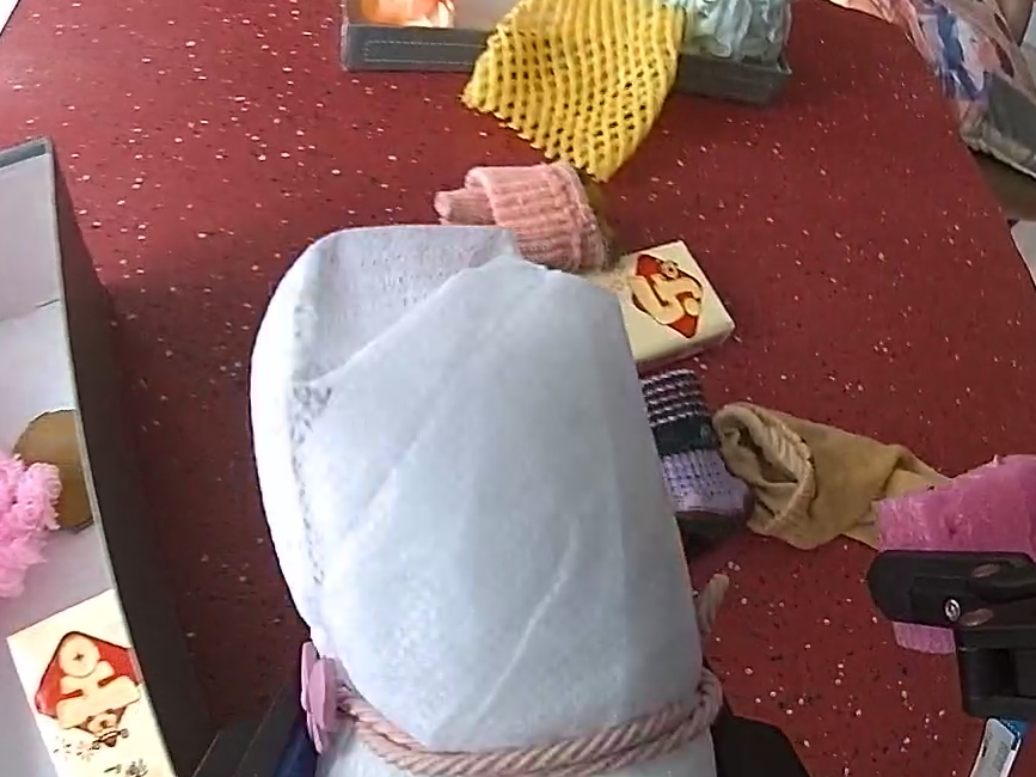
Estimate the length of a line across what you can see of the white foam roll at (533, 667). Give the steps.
Real size ≈ 4.8 cm
Opposite edges: (309, 683), (704, 655)
Size in the image = sqrt((704 - 309)^2 + (683 - 655)^2) = 396 px
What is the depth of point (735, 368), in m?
0.35
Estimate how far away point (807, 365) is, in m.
0.36
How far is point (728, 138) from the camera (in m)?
0.41
